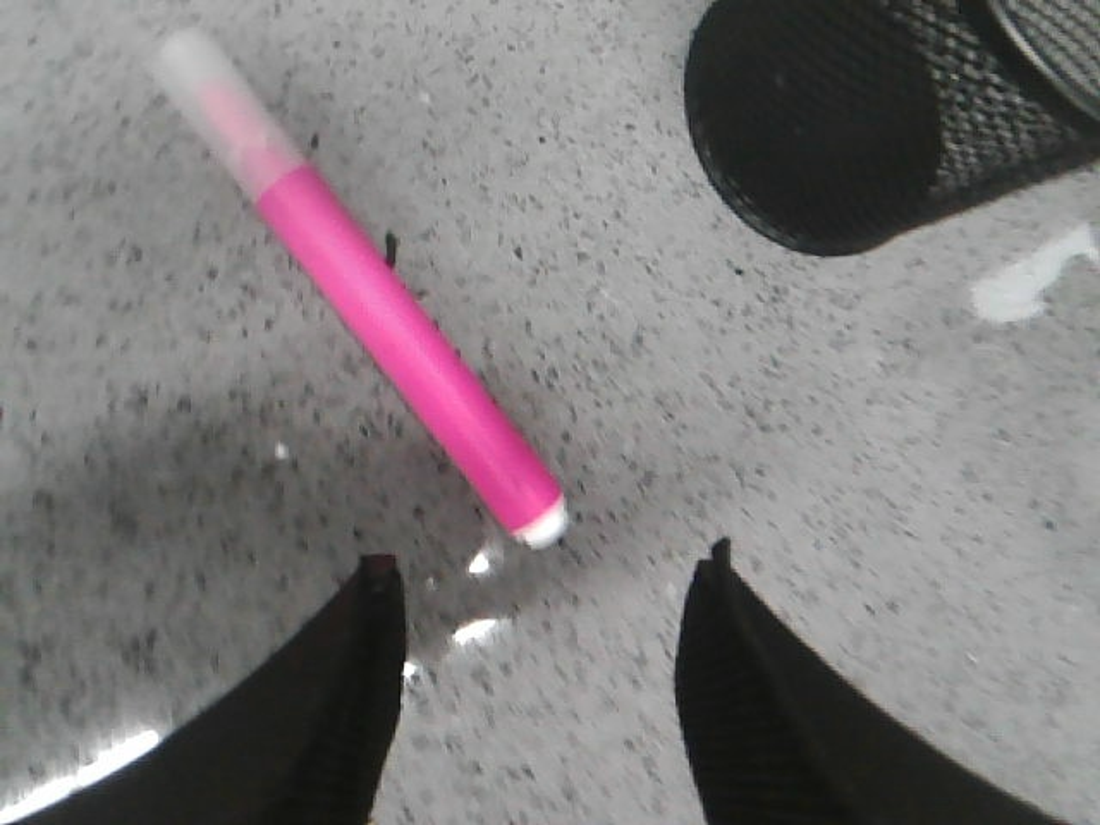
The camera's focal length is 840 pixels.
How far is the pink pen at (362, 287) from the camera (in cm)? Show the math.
Actual size ~ 14.2 cm
Edges: (170, 40), (557, 538)
Apparent size = sqrt((557 - 170)**2 + (538 - 40)**2) = 631 px
Distance from the camera = focal length * actual size / apparent size = 840 * 14.2 / 631 = 18.9 cm
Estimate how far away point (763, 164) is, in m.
0.219
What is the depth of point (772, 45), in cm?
19.8
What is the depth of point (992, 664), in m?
0.244
